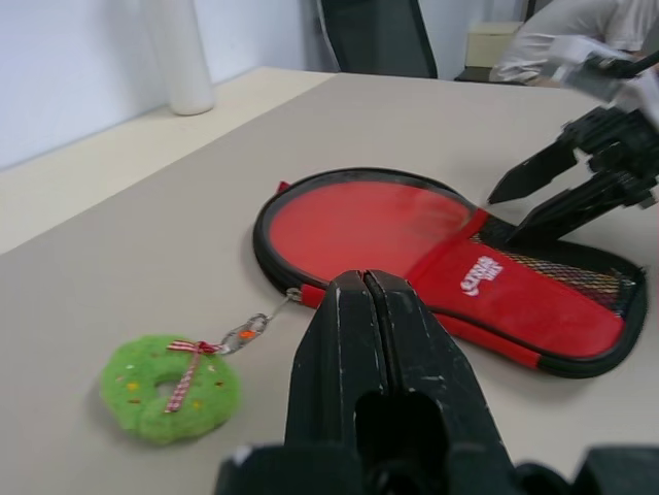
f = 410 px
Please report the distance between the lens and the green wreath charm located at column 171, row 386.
22.1 cm
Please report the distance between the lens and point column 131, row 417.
20.0 cm
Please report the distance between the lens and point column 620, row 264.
26.9 cm
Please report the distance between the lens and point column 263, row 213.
34.3 cm
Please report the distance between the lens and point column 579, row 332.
22.0 cm
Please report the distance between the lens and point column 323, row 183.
38.7 cm
